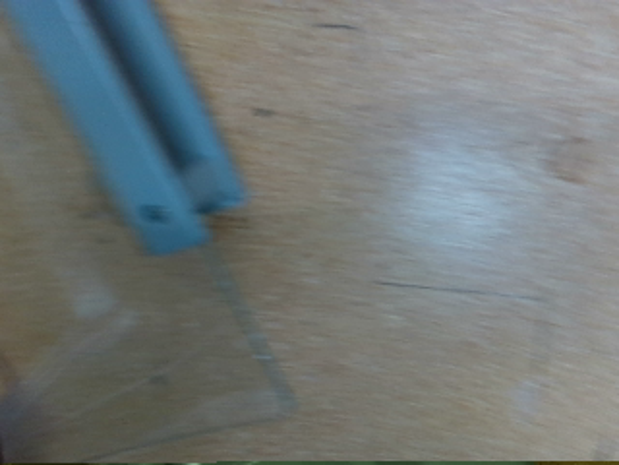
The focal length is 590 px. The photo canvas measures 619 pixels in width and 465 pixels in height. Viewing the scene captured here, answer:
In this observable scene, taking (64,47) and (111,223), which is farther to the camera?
(111,223)

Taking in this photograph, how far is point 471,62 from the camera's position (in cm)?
22.3

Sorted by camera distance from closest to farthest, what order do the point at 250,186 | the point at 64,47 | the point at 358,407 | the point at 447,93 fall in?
the point at 64,47 < the point at 447,93 < the point at 250,186 < the point at 358,407

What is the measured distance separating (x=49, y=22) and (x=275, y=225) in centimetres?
11.9

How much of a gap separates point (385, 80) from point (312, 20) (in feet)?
0.118

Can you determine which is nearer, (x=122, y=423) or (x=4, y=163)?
(x=4, y=163)

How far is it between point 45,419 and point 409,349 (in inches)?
8.09

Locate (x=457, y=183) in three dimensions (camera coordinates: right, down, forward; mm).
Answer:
(56, -20, 240)

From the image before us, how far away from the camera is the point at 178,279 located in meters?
0.279

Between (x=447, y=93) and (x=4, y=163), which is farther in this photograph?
(x=4, y=163)

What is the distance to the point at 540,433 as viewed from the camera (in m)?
0.277

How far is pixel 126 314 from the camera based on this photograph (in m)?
0.292

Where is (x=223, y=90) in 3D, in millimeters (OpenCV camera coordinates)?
(-39, -57, 241)

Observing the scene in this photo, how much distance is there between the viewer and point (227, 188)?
0.725 feet

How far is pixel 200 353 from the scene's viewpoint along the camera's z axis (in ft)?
0.962

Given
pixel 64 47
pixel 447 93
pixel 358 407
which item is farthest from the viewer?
pixel 358 407

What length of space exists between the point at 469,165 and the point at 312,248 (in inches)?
2.99

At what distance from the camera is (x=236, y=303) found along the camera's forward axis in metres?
0.279

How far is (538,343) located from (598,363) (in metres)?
0.027

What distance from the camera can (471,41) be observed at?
220 millimetres

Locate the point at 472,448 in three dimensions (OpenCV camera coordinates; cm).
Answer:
(7.4, 10.4, 28.7)

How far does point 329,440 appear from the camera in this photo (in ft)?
0.985

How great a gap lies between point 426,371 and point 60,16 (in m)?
0.205
